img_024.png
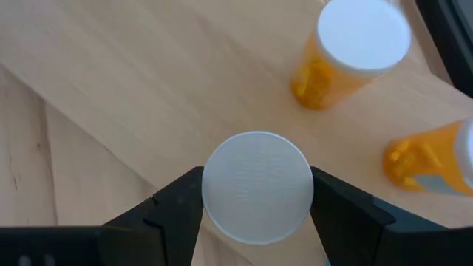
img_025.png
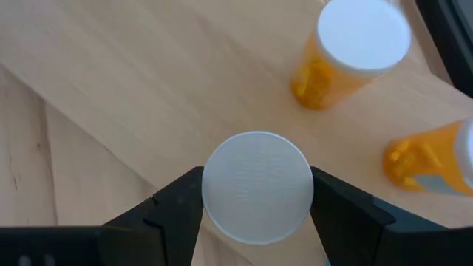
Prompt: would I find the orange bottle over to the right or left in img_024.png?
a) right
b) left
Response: a) right

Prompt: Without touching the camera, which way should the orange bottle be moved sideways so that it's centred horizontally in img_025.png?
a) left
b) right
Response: a) left

